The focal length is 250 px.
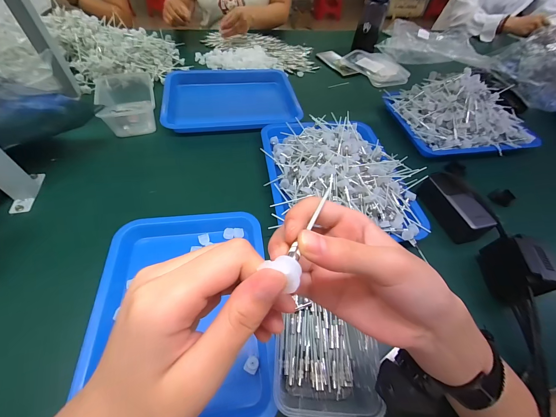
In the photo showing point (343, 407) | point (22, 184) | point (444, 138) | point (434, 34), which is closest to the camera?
point (343, 407)

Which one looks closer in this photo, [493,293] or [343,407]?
[343,407]

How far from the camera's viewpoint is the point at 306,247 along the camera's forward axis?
0.393ft

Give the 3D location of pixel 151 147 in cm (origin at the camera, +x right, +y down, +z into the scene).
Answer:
(-30.2, -14.4, 59.0)

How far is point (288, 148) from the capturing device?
0.511m

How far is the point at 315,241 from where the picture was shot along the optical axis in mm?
122

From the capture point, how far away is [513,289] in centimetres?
36.5

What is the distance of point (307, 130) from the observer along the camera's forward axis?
0.555 meters

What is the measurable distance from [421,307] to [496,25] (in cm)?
150.4

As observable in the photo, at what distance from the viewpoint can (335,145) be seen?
475mm

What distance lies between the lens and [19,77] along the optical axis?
543 mm

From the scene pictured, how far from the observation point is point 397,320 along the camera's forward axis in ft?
0.508

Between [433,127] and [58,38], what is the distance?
1.017m

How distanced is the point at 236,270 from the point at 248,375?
26.4 cm

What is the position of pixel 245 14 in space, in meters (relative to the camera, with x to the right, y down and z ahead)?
(-0.102, -0.612, 0.783)

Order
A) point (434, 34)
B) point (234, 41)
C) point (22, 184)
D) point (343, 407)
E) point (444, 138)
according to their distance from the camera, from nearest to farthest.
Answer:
point (343, 407)
point (22, 184)
point (444, 138)
point (234, 41)
point (434, 34)

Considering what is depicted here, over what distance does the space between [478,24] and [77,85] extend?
5.082 feet

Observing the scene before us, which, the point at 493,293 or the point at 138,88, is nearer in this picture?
the point at 493,293

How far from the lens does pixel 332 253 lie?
0.402ft

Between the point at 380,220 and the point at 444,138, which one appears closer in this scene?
the point at 380,220

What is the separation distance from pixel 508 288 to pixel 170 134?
0.710 m

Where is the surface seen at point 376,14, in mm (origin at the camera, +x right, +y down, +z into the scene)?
(327, -642, 821)

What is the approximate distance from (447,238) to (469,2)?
1275 mm
